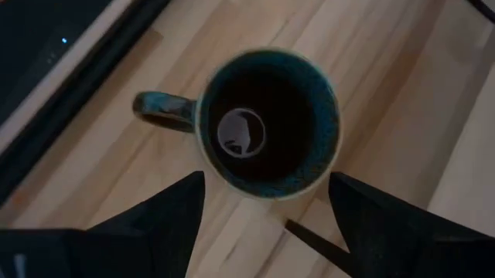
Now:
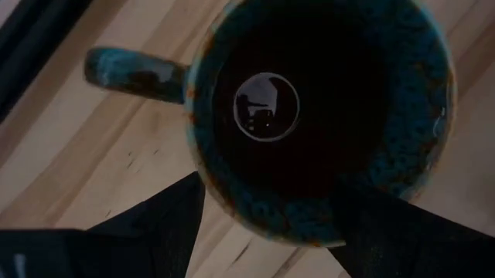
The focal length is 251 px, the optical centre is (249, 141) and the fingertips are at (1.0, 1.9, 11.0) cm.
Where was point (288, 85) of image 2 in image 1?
[256, 117]
